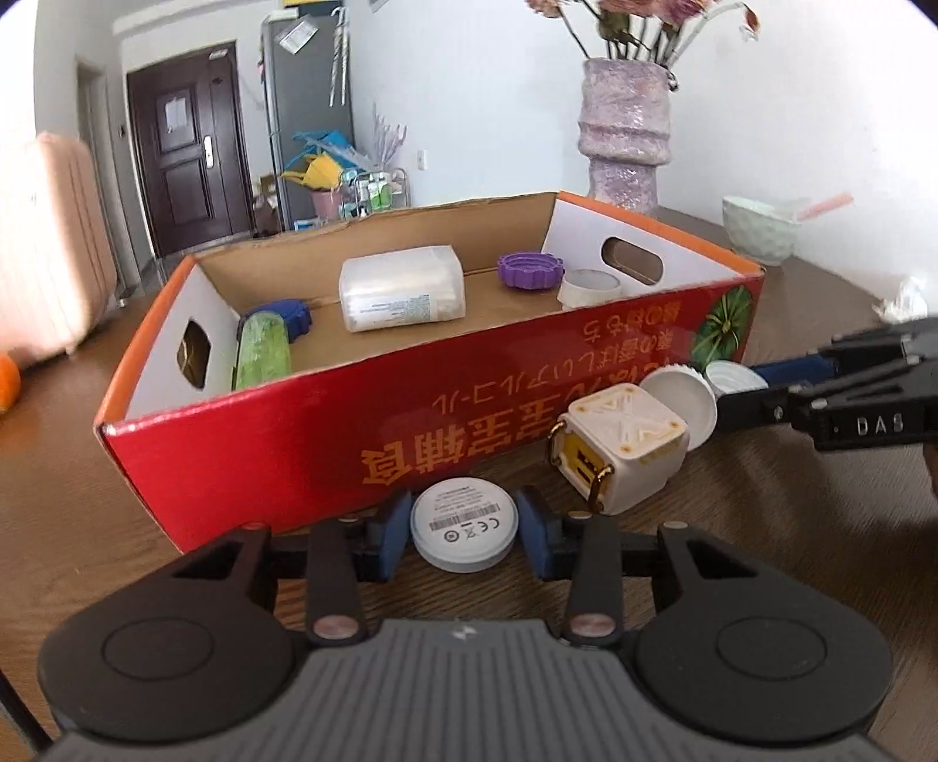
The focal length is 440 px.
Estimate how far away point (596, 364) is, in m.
0.179
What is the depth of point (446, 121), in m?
1.397
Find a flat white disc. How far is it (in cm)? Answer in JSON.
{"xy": [464, 519], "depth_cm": 15.2}
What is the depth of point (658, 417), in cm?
16.5
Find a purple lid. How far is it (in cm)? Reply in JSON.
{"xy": [531, 270], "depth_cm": 33.2}
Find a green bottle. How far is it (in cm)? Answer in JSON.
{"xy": [261, 352], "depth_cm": 23.0}
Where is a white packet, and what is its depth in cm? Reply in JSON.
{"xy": [402, 288], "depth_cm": 28.4}
